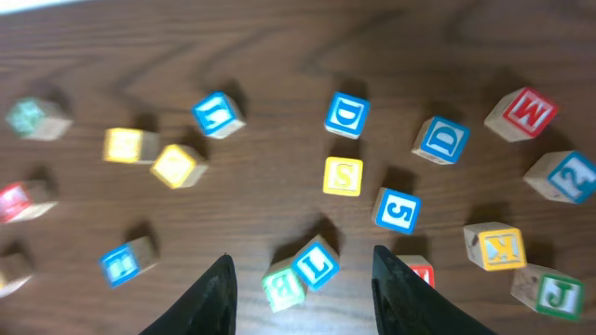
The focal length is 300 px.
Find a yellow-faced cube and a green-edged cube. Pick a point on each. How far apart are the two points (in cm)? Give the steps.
Yellow-faced cube: at (342, 181), depth ~ 25.1 cm
Green-edged cube: at (284, 288), depth ~ 25.4 cm
Offset across the image ~ 10.2 cm
Depth offset = 25.4 - 25.1 = 0.3 cm
Straight-line distance = sqrt(offset across the image**2 + depth offset**2) = sqrt(10.2**2 + 0.3**2) = 10.2 cm
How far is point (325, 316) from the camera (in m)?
0.279
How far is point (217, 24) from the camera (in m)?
0.302
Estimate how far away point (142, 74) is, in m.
0.310
